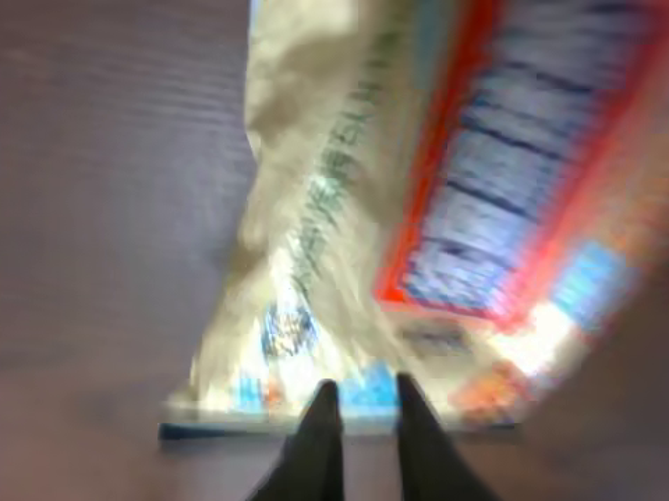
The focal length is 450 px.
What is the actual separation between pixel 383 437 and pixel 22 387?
16.3 centimetres

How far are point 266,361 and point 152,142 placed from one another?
0.081m

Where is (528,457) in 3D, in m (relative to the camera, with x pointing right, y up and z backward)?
(0.096, -0.102, -0.217)

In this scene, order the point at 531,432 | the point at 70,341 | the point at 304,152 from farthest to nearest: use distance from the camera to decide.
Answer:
the point at 531,432 → the point at 70,341 → the point at 304,152

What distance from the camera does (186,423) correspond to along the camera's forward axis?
0.704ft

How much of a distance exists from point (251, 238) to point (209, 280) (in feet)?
0.092

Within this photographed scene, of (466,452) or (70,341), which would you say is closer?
(70,341)

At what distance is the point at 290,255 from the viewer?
0.461 ft

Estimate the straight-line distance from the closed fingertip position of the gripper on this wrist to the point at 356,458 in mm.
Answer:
145

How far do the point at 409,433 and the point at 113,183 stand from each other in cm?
11.7

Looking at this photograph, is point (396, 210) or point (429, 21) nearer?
point (429, 21)

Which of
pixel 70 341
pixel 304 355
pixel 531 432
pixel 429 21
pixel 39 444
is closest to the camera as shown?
pixel 429 21

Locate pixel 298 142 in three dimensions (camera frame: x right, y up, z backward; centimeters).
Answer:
(-1.0, 3.0, -12.4)

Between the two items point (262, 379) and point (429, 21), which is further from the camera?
point (262, 379)

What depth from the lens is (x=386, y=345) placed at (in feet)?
0.488

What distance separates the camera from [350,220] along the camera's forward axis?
5.29 inches

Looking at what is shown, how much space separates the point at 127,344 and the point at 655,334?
8.09 inches

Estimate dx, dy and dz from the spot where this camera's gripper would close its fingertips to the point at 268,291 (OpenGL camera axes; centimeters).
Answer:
(-2.5, 2.1, -5.3)

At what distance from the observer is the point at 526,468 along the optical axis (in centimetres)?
22.3

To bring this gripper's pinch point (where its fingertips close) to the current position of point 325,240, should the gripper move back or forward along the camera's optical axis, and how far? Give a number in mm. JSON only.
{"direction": "forward", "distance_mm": 43}

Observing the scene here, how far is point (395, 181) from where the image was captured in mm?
127

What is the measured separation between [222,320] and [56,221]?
2.47 inches

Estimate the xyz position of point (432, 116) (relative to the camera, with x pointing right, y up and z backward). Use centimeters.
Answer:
(2.6, 3.5, -11.6)

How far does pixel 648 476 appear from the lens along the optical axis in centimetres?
22.4

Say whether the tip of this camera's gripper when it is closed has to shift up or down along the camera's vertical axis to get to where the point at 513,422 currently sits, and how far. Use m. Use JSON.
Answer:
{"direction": "down", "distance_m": 0.044}

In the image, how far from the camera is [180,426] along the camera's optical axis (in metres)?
0.216

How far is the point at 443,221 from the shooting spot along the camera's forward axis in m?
0.131
